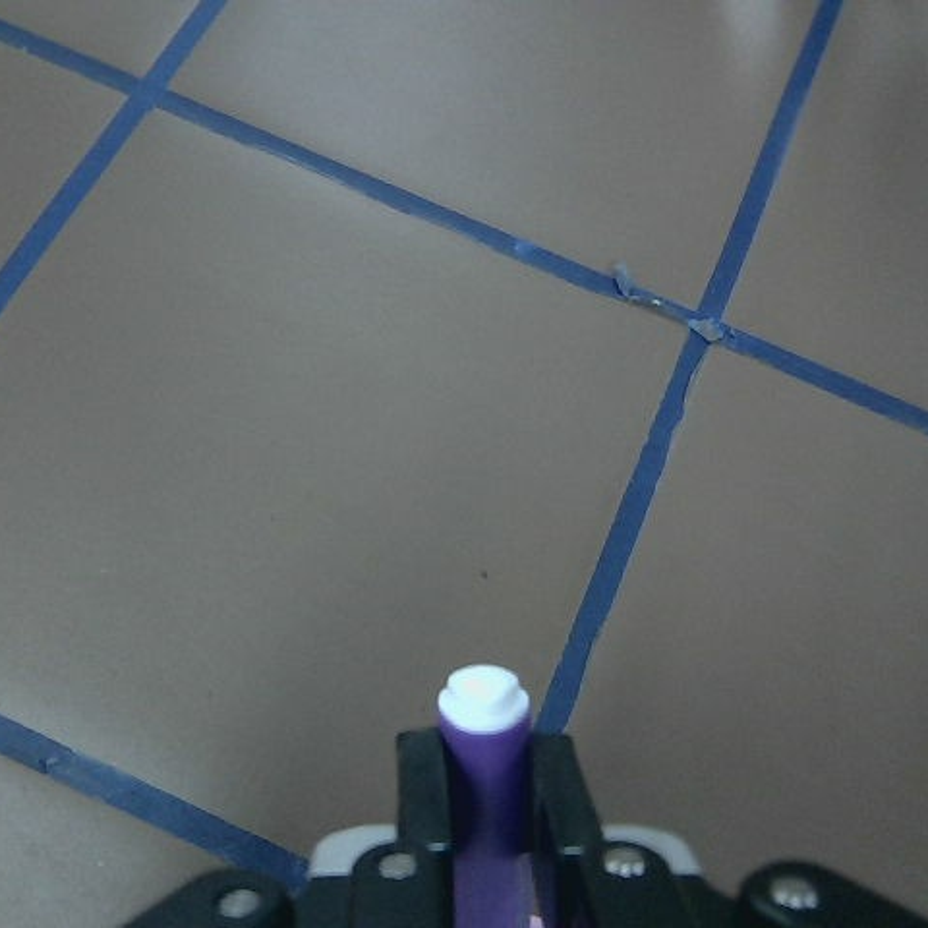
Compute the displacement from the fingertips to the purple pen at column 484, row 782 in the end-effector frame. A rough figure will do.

In gripper coordinates, the offset from the fingertips to the purple pen at column 484, row 782 is 0.00 metres to the left, 0.01 metres up and 0.02 metres back.

